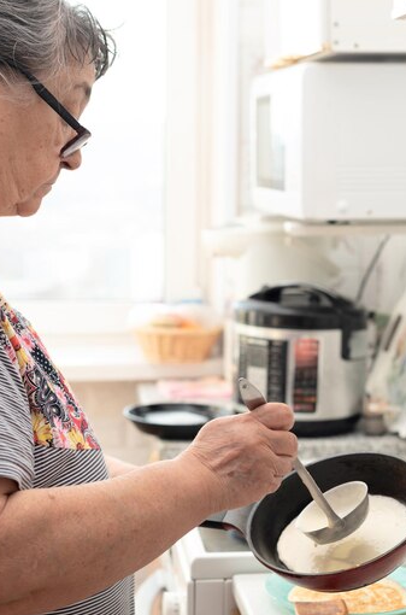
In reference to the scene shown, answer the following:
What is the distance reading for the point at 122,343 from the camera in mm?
3247

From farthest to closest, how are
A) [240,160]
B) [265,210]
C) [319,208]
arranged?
[240,160]
[265,210]
[319,208]

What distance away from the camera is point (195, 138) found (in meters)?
3.22

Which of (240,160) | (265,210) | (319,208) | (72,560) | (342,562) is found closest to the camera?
(72,560)

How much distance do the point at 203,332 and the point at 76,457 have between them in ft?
6.04

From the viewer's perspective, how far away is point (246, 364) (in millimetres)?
2299

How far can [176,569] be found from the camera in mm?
1765

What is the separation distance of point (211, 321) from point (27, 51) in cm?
202

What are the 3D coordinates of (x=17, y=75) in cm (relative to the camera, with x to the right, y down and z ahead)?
(-18, -22, 105)

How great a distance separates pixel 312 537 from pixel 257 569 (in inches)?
7.2

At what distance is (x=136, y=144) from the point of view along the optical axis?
3244 millimetres

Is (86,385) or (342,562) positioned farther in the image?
(86,385)

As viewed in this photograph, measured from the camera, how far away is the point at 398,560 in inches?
46.4

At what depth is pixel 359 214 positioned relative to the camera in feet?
6.04

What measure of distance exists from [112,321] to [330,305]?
43.9 inches

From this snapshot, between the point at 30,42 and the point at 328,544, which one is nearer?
the point at 30,42

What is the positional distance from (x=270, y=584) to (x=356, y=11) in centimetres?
90

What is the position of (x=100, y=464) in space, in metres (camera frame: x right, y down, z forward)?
(-0.11, 0.17, 1.20)

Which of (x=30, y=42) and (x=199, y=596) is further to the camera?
(x=199, y=596)

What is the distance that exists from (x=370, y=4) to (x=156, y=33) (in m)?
1.56

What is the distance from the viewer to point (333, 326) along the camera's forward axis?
2209mm

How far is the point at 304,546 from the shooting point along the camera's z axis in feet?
4.39

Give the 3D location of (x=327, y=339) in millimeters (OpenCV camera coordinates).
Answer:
(251, 64, 2213)
